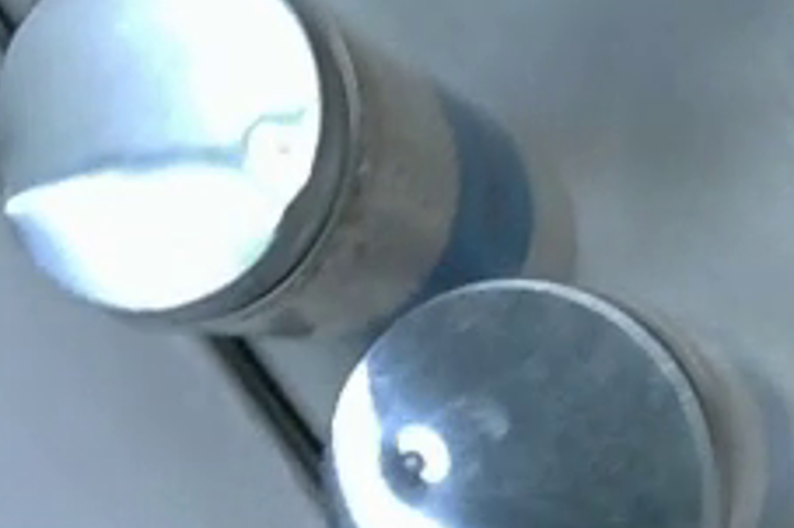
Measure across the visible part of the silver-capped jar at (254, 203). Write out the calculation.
Physical span ≈ 5.2 cm
Edges: (175, 325), (359, 44)
Span in pixels = √((359 − 175)² + (325 − 44)²) = 336 px
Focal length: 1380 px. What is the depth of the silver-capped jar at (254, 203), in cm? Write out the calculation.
Depth = focal length × physical span ÷ span in pixels = 1380 × 5.2 ÷ 336 = 21.4 cm
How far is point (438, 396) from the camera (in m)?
0.19
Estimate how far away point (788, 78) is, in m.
0.33
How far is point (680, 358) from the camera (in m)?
0.19
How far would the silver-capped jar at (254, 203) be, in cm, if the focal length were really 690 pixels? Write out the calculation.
Depth = focal length × physical span ÷ span in pixels = 690 × 5.2 ÷ 336 = 10.7 cm
